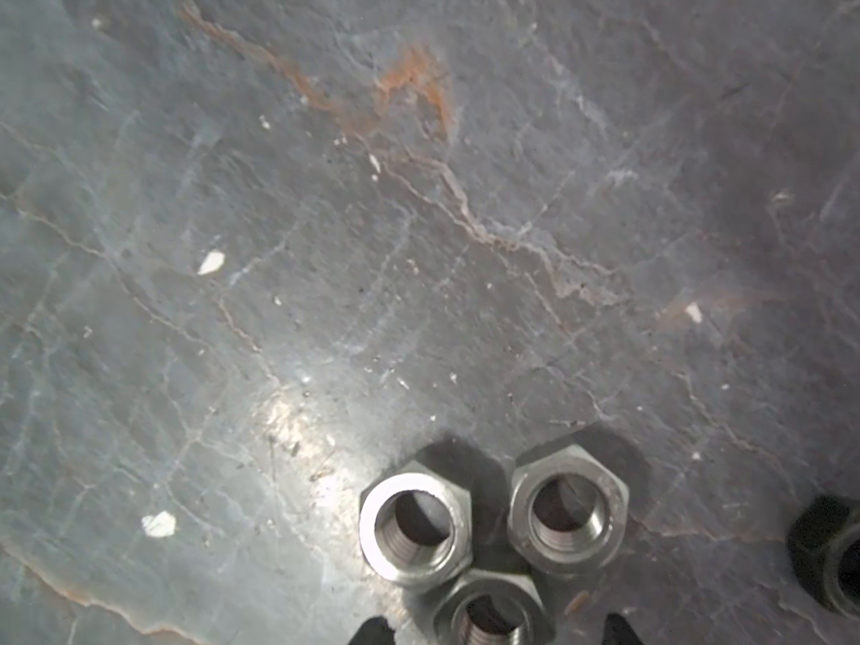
1. So how far away from us is the silver nut at x=570, y=500 in this picture? [centimeters] Roughly is fine. Format: JSON
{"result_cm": 11}
2. What does the silver nut at x=570, y=500 measure across? [centimeters] Roughly is fine. Format: JSON
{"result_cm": 2}
3. need distance the silver nut at x=570, y=500 to the black hex nut at x=856, y=549
[centimeters] Roughly is fine. Format: JSON
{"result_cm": 6}
